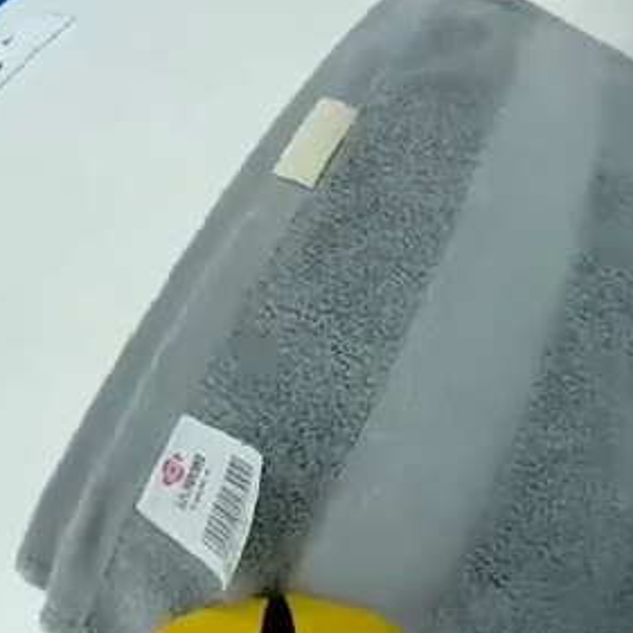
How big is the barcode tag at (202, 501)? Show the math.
True size ≈ 3.2 cm
Edges: (181, 547), (231, 438)
Size in pixels = √((231 - 181)² + (547 - 438)²) = 120 px
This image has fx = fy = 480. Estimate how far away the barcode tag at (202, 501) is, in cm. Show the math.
Depth = focal length × true size / size in pixels = 480 × 3.2 / 120 = 12.8 cm
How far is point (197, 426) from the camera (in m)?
0.13
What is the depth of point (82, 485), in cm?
13.1
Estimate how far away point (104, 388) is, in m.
0.14
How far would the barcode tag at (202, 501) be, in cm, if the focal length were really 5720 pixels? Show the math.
Depth = focal length × true size / size in pixels = 5720 × 3.2 / 120 = 152.5 cm
